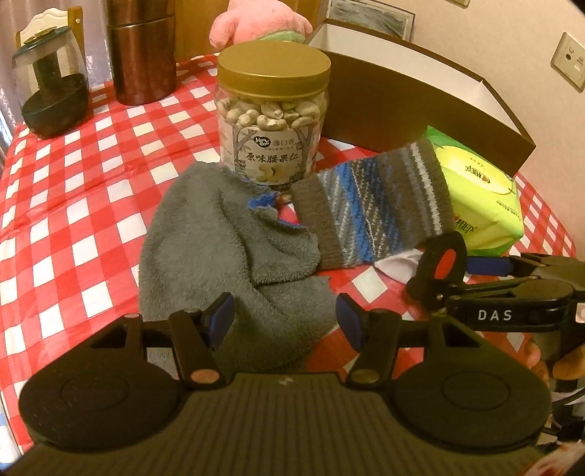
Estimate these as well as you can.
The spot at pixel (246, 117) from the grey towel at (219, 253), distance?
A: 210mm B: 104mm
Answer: B
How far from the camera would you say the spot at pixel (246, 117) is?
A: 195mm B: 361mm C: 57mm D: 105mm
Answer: A
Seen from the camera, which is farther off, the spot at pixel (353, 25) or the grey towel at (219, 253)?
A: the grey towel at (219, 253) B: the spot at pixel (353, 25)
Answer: B
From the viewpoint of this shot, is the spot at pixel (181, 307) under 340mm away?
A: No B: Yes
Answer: B
